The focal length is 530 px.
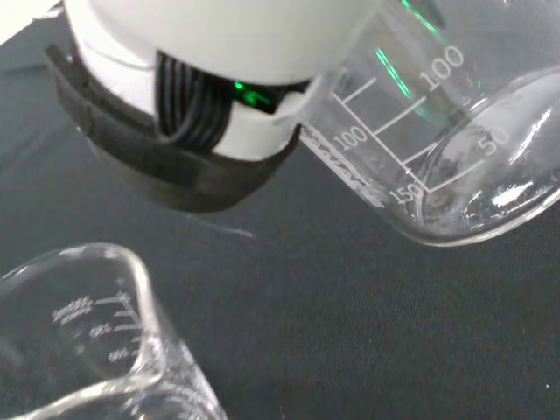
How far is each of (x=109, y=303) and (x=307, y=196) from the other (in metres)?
0.14

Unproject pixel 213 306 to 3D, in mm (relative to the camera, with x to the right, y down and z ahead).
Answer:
(-39, 54, 298)

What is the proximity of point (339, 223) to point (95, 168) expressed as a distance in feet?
0.76

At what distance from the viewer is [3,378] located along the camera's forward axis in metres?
0.30

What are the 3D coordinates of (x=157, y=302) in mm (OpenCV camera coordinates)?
(-72, 53, 311)

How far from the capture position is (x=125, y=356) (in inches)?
11.29

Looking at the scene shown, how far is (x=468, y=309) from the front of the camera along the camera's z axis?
25.6 cm

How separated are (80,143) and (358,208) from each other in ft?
0.93

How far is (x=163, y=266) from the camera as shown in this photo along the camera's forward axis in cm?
33.4

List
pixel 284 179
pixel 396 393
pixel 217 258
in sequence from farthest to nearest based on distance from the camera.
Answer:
1. pixel 284 179
2. pixel 217 258
3. pixel 396 393

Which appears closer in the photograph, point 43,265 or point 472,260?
point 472,260

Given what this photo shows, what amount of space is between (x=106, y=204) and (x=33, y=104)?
0.25 m

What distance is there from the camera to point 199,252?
1.100ft

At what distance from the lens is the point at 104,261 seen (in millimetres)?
351

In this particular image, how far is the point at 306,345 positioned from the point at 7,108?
19.26 inches

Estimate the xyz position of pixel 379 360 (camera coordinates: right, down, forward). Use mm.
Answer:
(45, 69, 247)

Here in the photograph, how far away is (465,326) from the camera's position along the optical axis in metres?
0.25

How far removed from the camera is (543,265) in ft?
0.87

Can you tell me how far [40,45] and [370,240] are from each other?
621 millimetres

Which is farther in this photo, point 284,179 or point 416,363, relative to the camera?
point 284,179

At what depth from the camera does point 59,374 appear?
11.37 inches

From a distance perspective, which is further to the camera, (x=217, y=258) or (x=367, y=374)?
(x=217, y=258)

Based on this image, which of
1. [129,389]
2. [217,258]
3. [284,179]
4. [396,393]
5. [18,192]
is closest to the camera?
[396,393]
